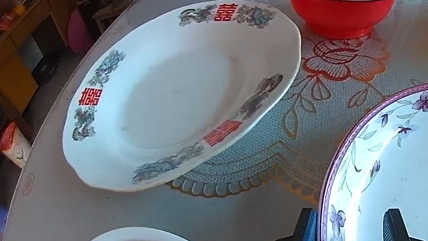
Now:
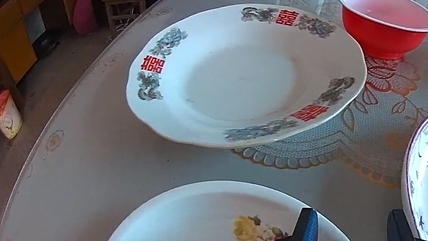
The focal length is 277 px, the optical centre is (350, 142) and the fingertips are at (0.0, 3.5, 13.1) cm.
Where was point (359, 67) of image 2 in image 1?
[294, 59]
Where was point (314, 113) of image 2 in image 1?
[225, 132]
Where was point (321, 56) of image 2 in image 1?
[259, 50]
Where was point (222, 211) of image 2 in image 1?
out of view
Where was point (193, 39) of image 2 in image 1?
[132, 58]
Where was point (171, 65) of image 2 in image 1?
[108, 93]
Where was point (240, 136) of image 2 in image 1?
[147, 173]
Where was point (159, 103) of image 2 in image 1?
[91, 141]
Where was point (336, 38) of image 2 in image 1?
[274, 26]
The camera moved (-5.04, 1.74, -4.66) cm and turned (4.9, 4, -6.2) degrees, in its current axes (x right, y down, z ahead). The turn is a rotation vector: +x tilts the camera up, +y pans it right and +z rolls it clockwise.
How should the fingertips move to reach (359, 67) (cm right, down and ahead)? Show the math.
In image 1: (294, 59)
Lens distortion: small
Without the rotation = (294, 59) rotated by (-4.9, -4, 6.2) degrees = (283, 77)
Disparity in x = 283 − 359 = -76 px
Pixels from centre = 283 − 350 = -67 px
Depth = (focal length × move right − pixels from centre × move ahead) ÷ disparity = (277 × (-5.04) − (-67) × (-4.66)) ÷ (-76) = (-1396.08 − 312.22) ÷ (-76) = -1708.3 ÷ (-76) = 22.5 cm
Right of the camera ≈ 0.8 cm
Down from the camera ≈ -6.3 cm
Offset = (right, down, depth) − fingertips = (0.8, -6.3, 22.5) − (0.0, 3.5, 13.1) = (0.8, -9.8, 9.4) cm
If I closed now, would that point be between the fingertips? no
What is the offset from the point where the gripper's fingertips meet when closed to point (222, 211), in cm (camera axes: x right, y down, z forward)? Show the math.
In image 1: out of view, so can't triangulate
Depth by eye ≈ 13.7 cm
Right of the camera ≈ -7.1 cm
Down from the camera ≈ 3.8 cm
Offset = (right, down, depth) − fingertips = (-7.1, 3.8, 13.7) − (0.0, 3.5, 13.1) = (-7.1, 0.3, 0.6) cm
If I closed now, would that point be between the fingertips? no
